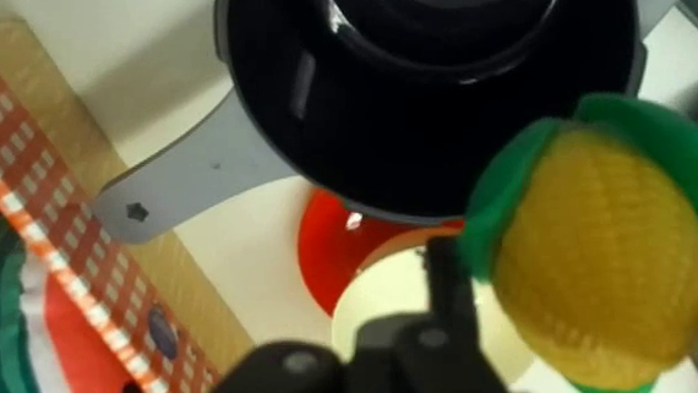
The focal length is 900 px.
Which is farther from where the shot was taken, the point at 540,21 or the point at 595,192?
the point at 540,21

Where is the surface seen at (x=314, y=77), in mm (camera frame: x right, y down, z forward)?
(-11, -40, 302)

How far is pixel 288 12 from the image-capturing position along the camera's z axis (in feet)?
0.95

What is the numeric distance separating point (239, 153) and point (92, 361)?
3.25 inches

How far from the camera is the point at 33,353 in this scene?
0.951ft

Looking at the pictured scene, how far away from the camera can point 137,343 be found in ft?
0.94

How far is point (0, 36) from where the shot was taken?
310 mm

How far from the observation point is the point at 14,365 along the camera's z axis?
29.1 cm

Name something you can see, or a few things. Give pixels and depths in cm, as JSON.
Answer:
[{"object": "pot", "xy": [366, 129], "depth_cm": 30.6}, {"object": "toy corn", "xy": [606, 262], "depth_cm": 13.8}]

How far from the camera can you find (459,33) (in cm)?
32.1

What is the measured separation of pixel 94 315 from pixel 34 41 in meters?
0.12

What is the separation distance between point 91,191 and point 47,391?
6.8 centimetres

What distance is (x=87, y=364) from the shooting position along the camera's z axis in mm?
293

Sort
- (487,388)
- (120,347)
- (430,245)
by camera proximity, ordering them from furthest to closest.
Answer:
(120,347), (430,245), (487,388)

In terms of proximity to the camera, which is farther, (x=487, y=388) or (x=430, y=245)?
(x=430, y=245)

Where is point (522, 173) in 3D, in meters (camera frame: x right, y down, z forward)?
(0.031, -0.004, 0.159)

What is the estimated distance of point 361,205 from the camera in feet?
0.91

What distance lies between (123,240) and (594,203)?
0.20 m
